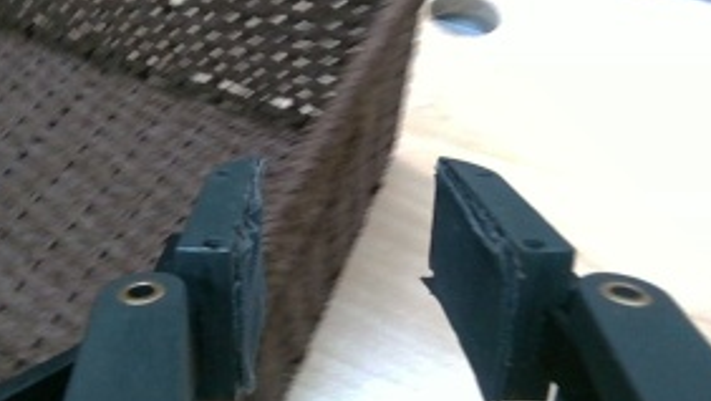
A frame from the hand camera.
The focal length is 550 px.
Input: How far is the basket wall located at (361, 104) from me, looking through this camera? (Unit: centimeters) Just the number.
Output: 18.3
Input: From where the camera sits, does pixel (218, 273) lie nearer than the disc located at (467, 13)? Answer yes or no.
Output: yes
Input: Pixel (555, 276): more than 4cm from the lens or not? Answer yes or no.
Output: yes
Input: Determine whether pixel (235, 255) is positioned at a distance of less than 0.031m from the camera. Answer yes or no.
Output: no
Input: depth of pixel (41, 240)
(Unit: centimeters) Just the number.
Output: 24.6
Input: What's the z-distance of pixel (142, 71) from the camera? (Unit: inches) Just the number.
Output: 12.0
